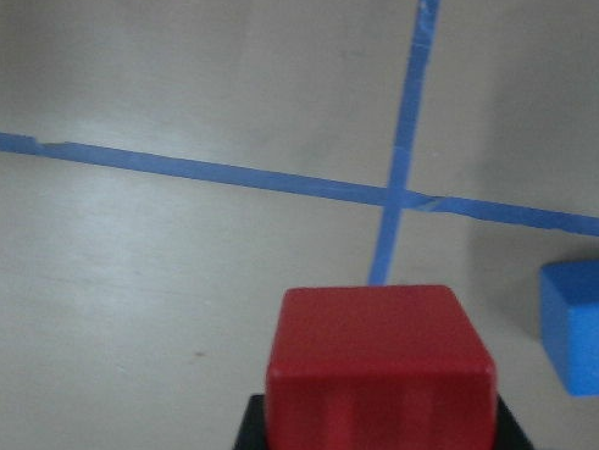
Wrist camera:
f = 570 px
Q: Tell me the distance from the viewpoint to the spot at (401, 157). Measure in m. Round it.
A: 0.29 meters.
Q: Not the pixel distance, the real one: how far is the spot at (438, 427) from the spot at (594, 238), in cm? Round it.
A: 21 centimeters.
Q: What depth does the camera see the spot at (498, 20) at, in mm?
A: 261 millimeters.
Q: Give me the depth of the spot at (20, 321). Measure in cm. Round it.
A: 34 centimeters.
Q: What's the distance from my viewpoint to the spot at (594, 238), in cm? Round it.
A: 29 centimeters.
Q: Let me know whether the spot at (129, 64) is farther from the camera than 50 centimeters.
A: No.
